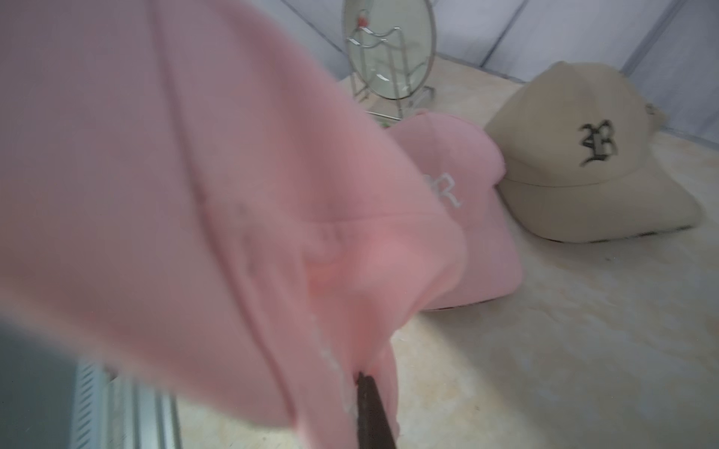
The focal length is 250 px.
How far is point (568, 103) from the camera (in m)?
0.28
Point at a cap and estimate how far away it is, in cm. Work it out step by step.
Pixel: (588, 188)
Endpoints: (547, 70), (615, 238)
Size in pixels = √((615 - 547)² + (238 - 70)²) = 181 px
Actual size ≈ 18.9 cm
Distance from the camera = focal length · actual size / size in pixels = 250 · 18.9 / 181 = 26.1 cm
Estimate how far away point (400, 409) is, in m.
0.24
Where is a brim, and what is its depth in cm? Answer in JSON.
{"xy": [637, 204], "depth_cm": 25.0}
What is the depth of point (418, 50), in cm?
38.2
